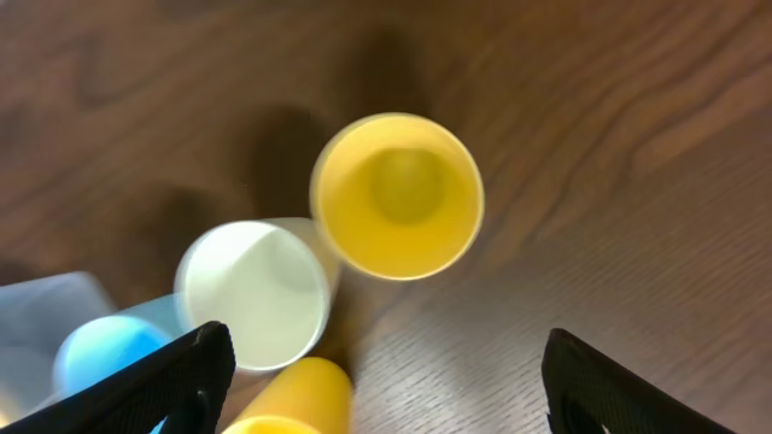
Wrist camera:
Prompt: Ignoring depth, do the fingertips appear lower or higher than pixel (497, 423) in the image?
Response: In the image, the fingertips appear higher than pixel (497, 423).

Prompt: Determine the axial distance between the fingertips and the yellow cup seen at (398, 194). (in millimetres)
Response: Roughly 169 mm ahead of the tips.

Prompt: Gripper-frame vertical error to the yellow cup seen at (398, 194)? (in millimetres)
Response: Move the gripper 24 mm down.

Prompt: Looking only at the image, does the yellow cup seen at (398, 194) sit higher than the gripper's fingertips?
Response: Yes.

